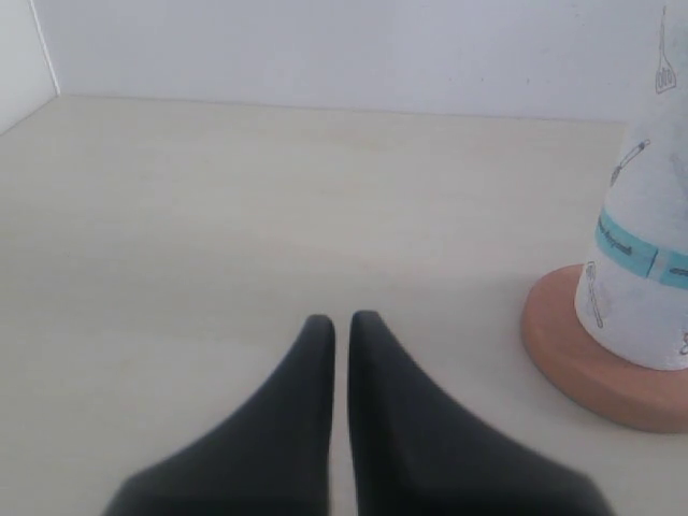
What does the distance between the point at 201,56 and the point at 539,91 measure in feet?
1.395

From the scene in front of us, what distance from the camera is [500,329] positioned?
0.370 metres

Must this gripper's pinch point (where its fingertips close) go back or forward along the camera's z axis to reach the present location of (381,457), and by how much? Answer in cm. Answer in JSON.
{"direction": "back", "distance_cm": 5.1}

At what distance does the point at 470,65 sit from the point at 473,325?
385 millimetres

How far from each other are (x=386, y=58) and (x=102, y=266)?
1.344 feet

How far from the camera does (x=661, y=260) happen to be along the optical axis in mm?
281

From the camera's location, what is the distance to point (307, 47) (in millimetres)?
656

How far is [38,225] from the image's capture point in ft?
1.569

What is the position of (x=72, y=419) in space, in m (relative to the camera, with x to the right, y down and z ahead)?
(-0.157, 0.108, 0.311)

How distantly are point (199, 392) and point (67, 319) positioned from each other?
0.411 feet

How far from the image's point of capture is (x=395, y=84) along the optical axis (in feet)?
2.192

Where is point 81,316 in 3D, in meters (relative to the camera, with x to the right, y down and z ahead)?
(-0.187, 0.059, 0.382)

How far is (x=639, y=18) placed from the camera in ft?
1.927

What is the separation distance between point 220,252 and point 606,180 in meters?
0.390

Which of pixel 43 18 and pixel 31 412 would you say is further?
pixel 43 18

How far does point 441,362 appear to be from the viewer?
0.345 metres

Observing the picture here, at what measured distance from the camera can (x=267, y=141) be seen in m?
0.624

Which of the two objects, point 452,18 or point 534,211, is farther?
point 452,18

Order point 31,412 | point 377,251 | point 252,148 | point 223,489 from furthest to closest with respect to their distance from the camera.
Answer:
point 252,148
point 377,251
point 31,412
point 223,489

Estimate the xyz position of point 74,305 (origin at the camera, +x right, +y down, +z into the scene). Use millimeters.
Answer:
(-195, 52, 390)

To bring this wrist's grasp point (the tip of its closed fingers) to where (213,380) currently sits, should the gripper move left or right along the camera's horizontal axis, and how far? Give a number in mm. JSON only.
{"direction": "left", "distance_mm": 83}

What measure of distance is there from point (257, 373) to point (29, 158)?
41.7 centimetres

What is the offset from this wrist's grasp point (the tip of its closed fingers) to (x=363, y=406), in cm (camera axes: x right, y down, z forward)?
(0.2, -0.2, -2.7)

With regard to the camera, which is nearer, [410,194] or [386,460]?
[386,460]

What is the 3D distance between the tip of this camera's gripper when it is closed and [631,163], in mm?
229

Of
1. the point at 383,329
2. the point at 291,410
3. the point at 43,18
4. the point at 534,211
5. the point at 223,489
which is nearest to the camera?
the point at 223,489

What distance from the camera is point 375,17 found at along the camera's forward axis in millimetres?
624
